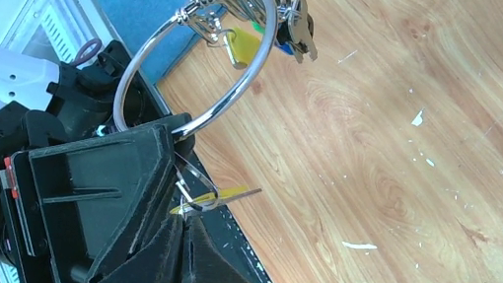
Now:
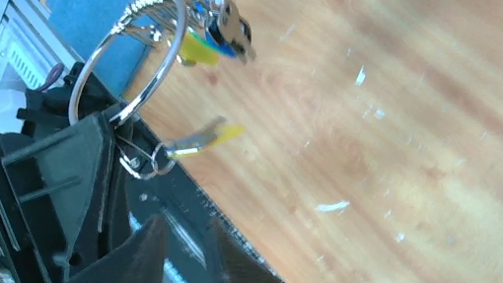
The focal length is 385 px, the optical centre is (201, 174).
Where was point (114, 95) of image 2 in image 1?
[148, 83]
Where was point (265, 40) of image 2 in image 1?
[322, 60]
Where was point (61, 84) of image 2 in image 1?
[94, 60]
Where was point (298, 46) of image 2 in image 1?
[356, 74]
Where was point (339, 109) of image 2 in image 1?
[386, 149]
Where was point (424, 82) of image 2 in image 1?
[486, 140]
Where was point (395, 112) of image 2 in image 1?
[446, 164]
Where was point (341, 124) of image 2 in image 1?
[385, 164]
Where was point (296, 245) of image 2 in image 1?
[310, 276]
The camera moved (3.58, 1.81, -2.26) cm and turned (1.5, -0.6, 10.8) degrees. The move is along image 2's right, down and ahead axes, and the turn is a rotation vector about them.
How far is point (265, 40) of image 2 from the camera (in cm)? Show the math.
Same point in image 1: (322, 60)
Lens distortion: small
With the camera's turn undone = (322, 60) rotated by (-1.5, 0.6, -10.8) degrees = (303, 50)
Shift in x = 303 - 265 = 38 px
Pixels from centre = 303 - 201 = 102 px
Depth = (focal length * move right - pixels from centre * move ahead) / shift = (385 * 3.58 - 102 * (-2.26)) / 38 = (1378.3 - (-230.52)) / 38 = 1608.82 / 38 = 42.3 cm
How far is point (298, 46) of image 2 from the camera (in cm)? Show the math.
Same point in image 1: (356, 74)
Lens distortion: small
With the camera's turn undone = (356, 74) rotated by (-1.5, 0.6, -10.8) degrees = (339, 57)
Shift in x = 339 - 298 = 41 px
Pixels from centre = 339 - 201 = 138 px
Depth = (focal length * move right - pixels from centre * move ahead) / shift = (385 * 3.58 - 138 * (-2.26)) / 41 = (1378.3 - (-311.88)) / 41 = 1690.18 / 41 = 41.2 cm
